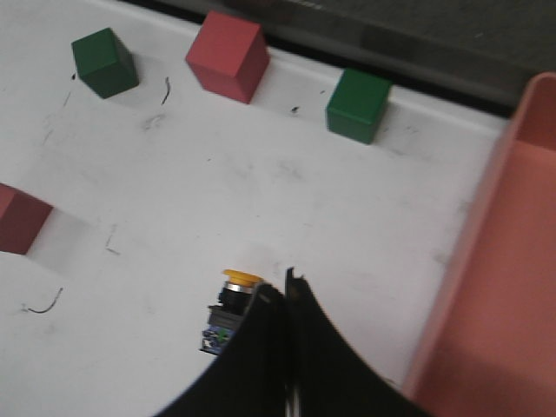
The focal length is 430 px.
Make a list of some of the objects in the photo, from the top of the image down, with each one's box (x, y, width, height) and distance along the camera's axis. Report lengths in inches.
red cube: [186, 11, 83, 92], 16.9 in
green cube: [71, 28, 68, 70], 18.3 in
green cube: [327, 69, 65, 75], 15.9 in
orange plastic bin: [404, 73, 152, 344], 14.7 in

